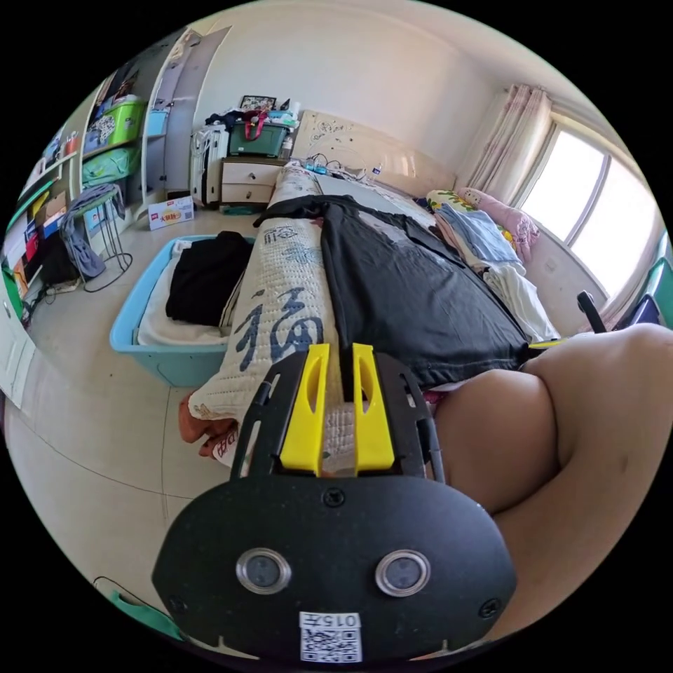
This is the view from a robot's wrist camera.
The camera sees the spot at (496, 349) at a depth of 0.303 meters.
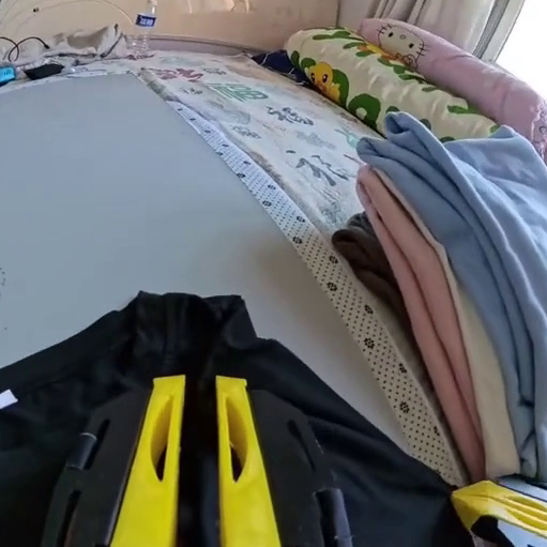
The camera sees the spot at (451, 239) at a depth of 0.289 meters.
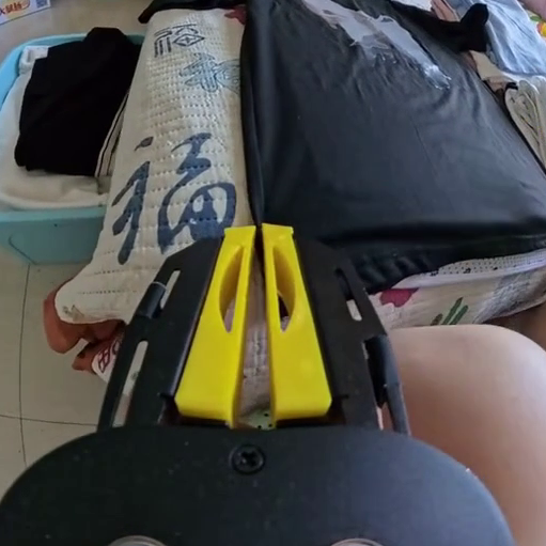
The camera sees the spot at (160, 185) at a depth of 0.215 meters.
